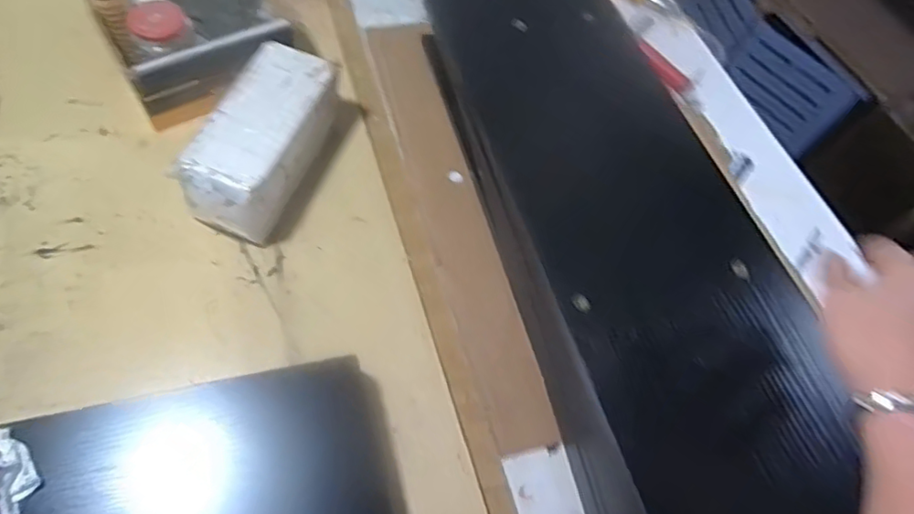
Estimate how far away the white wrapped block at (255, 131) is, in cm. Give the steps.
Edges: (311, 54), (210, 227)
True size ≈ 23.6 cm
Size in pixels = √((311 − 210)² + (227 − 54)²) = 200 px
Focal length ≈ 590 px
Depth = focal length × true size / size in pixels = 590 × 23.6 / 200 = 69.6 cm
